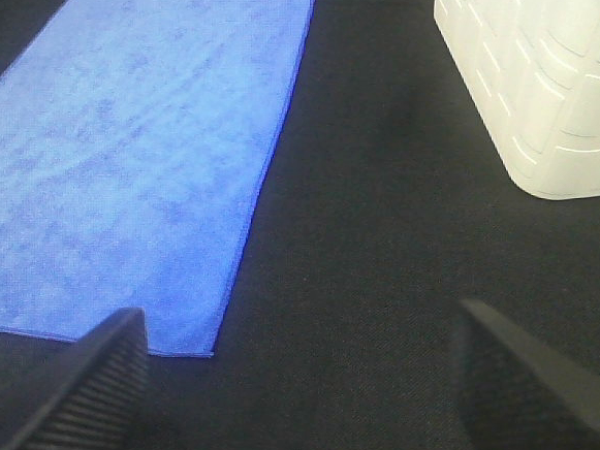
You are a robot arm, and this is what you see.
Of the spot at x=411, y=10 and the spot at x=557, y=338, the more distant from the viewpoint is the spot at x=411, y=10.
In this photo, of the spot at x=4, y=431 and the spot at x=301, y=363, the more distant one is the spot at x=301, y=363.
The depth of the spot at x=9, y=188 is 0.45 metres.
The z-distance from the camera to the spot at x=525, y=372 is 0.09 metres.
